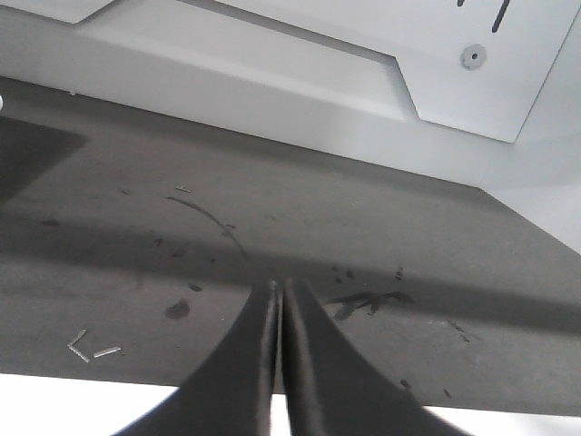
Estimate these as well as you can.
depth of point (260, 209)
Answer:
About 62.9 centimeters from the camera.
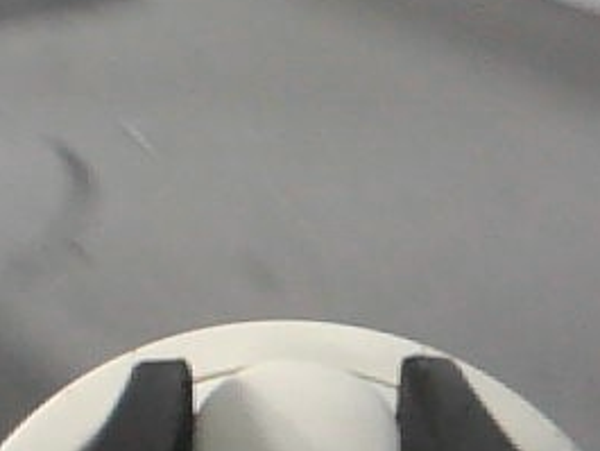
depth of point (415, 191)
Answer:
About 54.5 centimeters from the camera.
